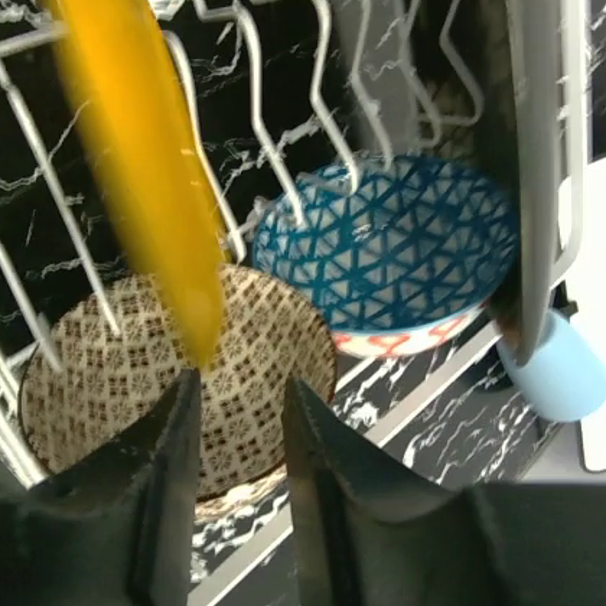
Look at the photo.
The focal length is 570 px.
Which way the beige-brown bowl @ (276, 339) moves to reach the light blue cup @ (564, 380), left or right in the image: right.
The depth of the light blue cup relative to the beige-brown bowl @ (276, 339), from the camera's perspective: farther.
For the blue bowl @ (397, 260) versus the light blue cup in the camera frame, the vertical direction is up.
